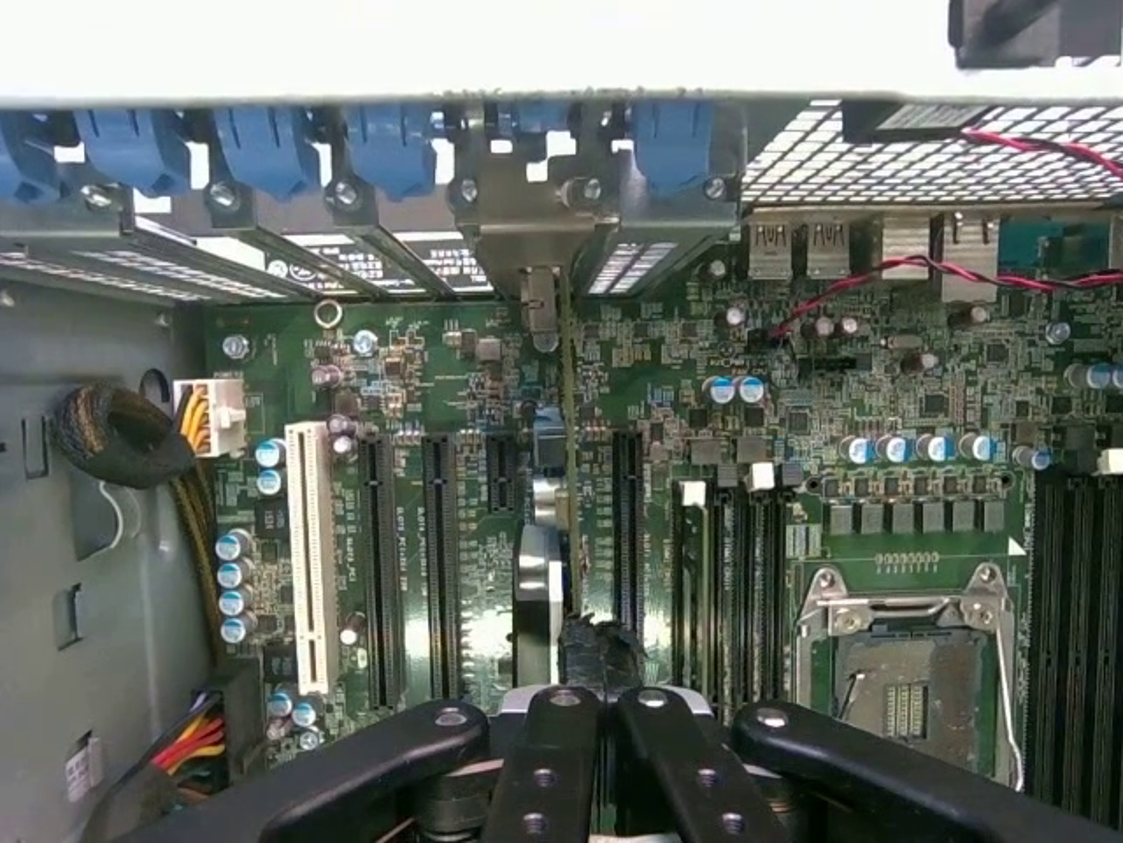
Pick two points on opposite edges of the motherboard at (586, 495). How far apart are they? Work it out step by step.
Physical span: about 27.8 cm
Edge pixels: (216, 484), (1051, 511)
Span in the image = sqrt((1051 - 216)^2 + (511 - 484)^2) = 835 px
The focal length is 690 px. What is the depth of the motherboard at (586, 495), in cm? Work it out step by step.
Distance = focal length * physical span / span in the image = 690 * 27.8 / 835 = 23.0 cm
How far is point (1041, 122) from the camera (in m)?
0.11
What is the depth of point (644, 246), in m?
0.13
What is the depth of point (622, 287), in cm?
19.9
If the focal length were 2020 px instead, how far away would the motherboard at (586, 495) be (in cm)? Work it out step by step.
Distance = focal length * physical span / span in the image = 2020 * 27.8 / 835 = 67.3 cm
